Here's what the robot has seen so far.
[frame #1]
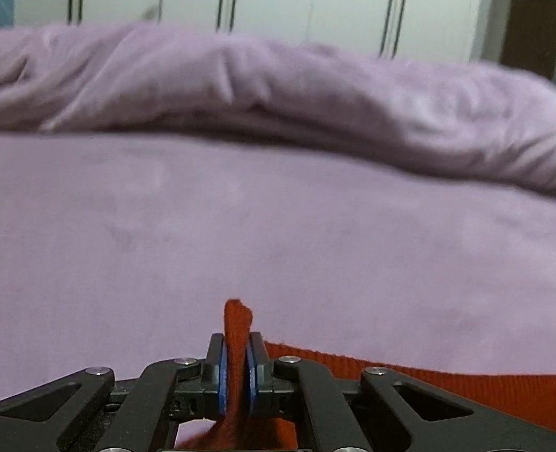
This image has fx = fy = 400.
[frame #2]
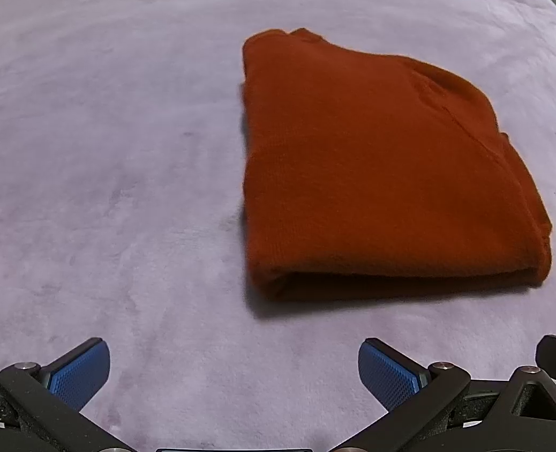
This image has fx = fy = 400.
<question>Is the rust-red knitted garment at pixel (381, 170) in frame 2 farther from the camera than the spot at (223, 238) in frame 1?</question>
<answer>Nope</answer>
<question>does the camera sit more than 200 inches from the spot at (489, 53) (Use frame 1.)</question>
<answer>Nope</answer>
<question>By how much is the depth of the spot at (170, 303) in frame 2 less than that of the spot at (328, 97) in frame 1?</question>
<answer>13.6 inches</answer>
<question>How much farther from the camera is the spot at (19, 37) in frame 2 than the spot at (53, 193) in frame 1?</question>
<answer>2.6 inches</answer>
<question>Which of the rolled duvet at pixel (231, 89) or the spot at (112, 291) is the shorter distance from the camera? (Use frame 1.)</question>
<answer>The spot at (112, 291)</answer>
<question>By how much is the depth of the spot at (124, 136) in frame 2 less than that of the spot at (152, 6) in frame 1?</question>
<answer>52.2 inches</answer>
